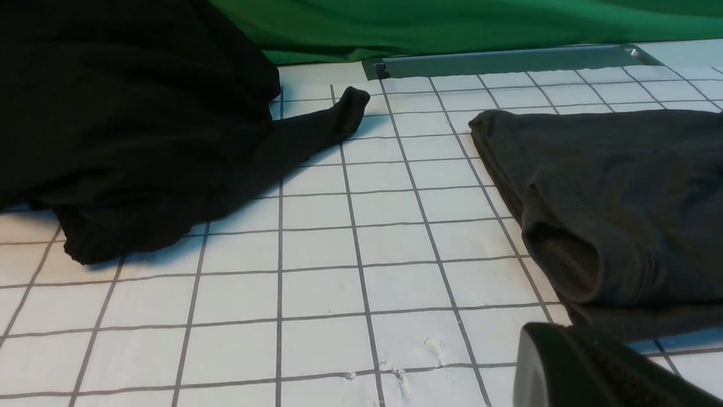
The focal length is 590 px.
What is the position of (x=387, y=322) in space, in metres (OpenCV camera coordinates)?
(0.014, 0.063, 0.313)

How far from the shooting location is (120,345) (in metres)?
0.296

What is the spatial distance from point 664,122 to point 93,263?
420mm

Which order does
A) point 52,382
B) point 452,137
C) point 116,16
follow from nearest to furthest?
point 52,382 < point 116,16 < point 452,137

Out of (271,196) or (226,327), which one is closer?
(226,327)

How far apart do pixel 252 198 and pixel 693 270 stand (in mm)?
265

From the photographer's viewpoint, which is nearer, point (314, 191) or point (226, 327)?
point (226, 327)

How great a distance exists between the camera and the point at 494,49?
629 millimetres

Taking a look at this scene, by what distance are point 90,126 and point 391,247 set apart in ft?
0.617

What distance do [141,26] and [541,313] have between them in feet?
0.989

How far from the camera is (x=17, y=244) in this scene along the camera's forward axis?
0.362 m

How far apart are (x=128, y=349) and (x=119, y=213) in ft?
0.256

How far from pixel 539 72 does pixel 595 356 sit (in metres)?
0.539

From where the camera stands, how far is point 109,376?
28.0 centimetres

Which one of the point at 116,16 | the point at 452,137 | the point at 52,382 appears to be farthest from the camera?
the point at 452,137

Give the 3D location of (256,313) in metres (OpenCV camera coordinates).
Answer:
(-0.057, 0.059, 0.316)

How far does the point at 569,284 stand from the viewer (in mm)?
318

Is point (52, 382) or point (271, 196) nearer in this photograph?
point (52, 382)

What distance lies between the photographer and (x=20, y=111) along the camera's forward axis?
13.46 inches

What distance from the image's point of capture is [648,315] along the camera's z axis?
29.5 centimetres

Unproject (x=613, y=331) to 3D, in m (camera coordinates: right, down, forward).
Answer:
(0.123, 0.063, 0.293)

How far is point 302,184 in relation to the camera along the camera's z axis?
0.423 metres

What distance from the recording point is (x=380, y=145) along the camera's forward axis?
1.548 ft
